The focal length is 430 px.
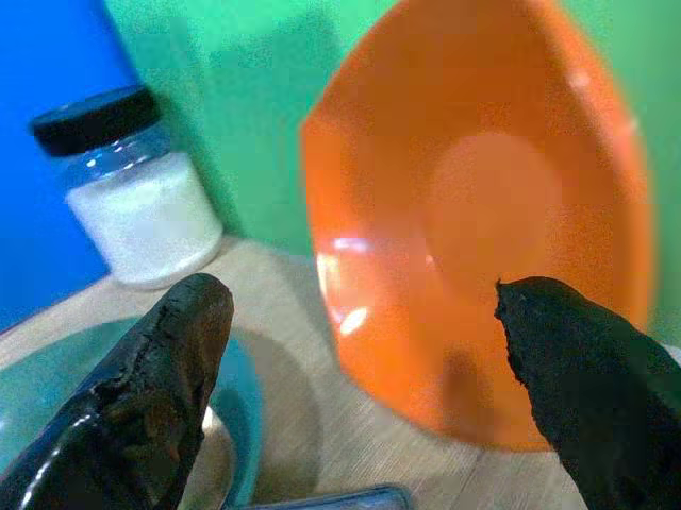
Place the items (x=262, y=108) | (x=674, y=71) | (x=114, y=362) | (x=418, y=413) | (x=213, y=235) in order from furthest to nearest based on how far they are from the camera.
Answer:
1. (x=213, y=235)
2. (x=262, y=108)
3. (x=418, y=413)
4. (x=674, y=71)
5. (x=114, y=362)

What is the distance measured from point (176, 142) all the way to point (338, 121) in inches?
8.29

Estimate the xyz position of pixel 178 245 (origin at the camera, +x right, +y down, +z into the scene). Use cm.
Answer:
(-13.9, -0.5, 36.6)

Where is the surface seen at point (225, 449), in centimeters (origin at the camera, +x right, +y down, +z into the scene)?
(-5.1, 8.8, 18.9)

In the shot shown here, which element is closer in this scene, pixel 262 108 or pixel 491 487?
pixel 491 487

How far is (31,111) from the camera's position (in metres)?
0.363

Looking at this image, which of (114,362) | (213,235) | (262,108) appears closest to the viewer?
(114,362)

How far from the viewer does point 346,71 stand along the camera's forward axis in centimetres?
20.1

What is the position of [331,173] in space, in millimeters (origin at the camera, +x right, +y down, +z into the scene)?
(-5, -42, 234)

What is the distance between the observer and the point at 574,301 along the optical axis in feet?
0.268

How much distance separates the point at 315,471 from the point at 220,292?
145 mm

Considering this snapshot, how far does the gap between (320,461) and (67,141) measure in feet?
0.905

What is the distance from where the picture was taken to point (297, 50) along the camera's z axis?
0.801 feet

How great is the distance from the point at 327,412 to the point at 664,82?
203mm

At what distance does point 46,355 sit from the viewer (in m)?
0.278

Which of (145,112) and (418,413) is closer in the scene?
(418,413)

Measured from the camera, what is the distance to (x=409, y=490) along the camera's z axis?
186 mm

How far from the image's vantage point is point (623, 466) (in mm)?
64

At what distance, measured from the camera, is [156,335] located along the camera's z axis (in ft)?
0.236

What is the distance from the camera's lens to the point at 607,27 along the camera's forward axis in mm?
146

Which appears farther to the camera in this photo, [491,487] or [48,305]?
[48,305]

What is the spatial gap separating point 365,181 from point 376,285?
5.7cm

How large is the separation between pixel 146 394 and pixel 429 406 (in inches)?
6.50
